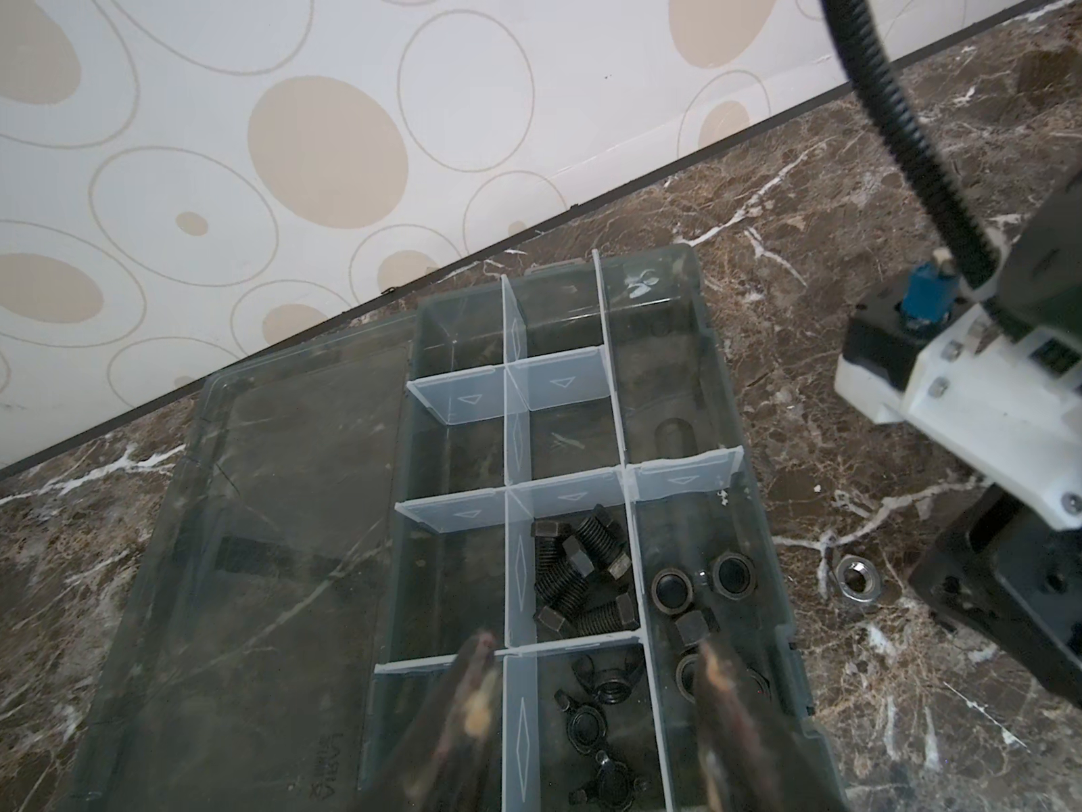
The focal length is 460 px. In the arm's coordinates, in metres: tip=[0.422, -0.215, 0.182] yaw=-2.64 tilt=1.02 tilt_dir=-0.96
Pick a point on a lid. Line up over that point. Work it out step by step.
Lid: at (228, 712)
Spot straight below the gripper: (647, 681)
Offset right in the picture ≈ -0.247 m
Offset up in the picture ≈ -0.014 m
Picture right, in the arm's axes = (cos(yaw), sin(yaw)) = (cos(-2.64), sin(-2.64)) = (-0.877, -0.481)
Picture up, in the arm's axes = (-sin(yaw), cos(yaw)) = (0.481, -0.877)
Move = offset right × picture right + offset up × picture up = -0.247 × (-0.877, -0.481) + (-0.014) × (0.481, -0.877) = (0.210, 0.131) m
New position = tip + move = (0.422, -0.215) + (0.210, 0.131) = (0.632, -0.084) m
Length of the move = √(0.210² + 0.131²) = 0.248 m
Lined up already (within 0.02 m)? 0.248 ≥ 0.02, so no
